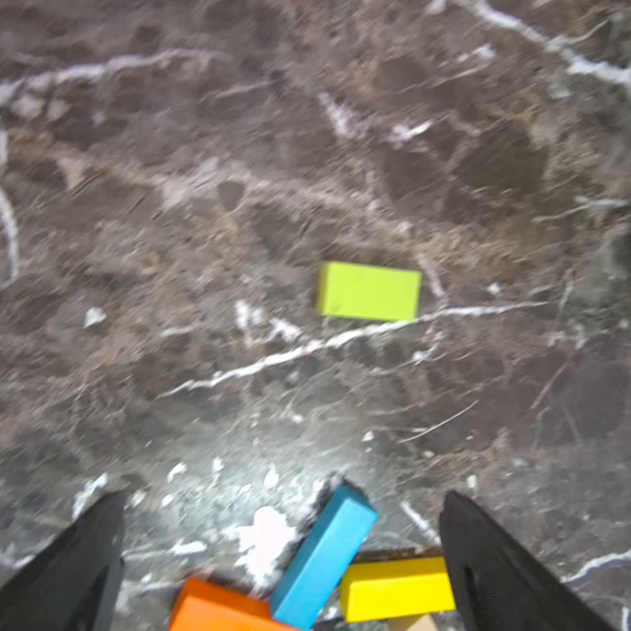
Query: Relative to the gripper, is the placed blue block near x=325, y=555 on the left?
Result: No
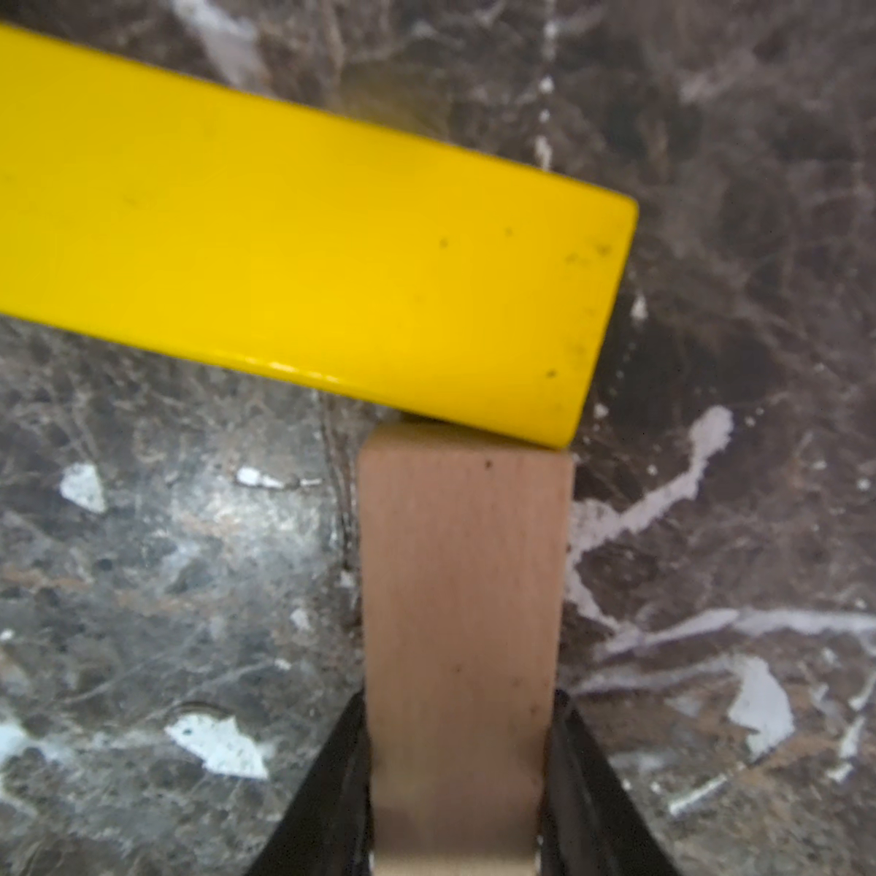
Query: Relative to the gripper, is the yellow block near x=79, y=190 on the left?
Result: Yes
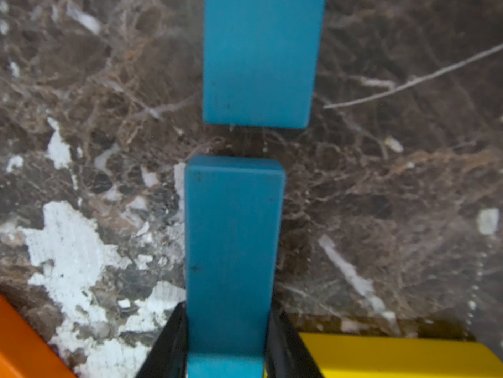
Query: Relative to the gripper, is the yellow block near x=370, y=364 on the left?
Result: No
